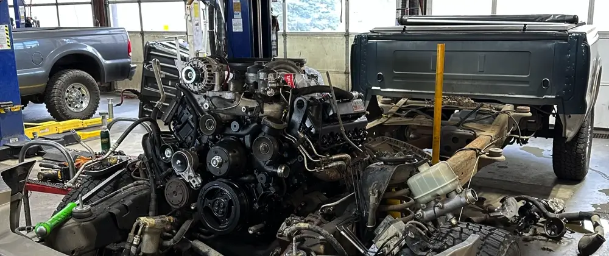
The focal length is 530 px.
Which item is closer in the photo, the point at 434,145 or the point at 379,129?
the point at 434,145

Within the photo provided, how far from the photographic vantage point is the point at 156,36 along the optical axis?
13.1m

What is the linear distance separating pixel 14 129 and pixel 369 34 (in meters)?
4.68

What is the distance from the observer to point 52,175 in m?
4.41

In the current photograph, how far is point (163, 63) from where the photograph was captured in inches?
332

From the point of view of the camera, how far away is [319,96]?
315 centimetres

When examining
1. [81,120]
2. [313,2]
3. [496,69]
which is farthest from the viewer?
[313,2]

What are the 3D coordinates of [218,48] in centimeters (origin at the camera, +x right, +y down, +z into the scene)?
(-83, -77, 516)

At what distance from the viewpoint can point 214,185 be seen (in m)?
3.10

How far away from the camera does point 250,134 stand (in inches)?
121

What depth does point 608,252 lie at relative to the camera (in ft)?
12.5

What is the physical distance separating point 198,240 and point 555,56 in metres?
3.20

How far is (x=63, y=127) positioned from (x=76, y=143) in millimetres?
454

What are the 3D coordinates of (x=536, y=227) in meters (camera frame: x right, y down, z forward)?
(1.83, 0.78, 4.21)

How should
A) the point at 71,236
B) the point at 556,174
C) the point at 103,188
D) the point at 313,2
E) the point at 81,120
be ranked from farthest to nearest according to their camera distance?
1. the point at 313,2
2. the point at 81,120
3. the point at 556,174
4. the point at 103,188
5. the point at 71,236

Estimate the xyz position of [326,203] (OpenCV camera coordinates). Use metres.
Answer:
(0.13, 0.47, 3.32)

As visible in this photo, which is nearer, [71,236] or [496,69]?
[71,236]

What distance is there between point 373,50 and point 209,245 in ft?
8.95

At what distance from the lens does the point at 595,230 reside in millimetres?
3846

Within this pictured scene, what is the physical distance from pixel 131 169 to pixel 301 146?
147 centimetres

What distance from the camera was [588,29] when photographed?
4.79 meters

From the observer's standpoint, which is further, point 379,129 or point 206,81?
point 379,129

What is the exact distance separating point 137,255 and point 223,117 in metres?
0.92
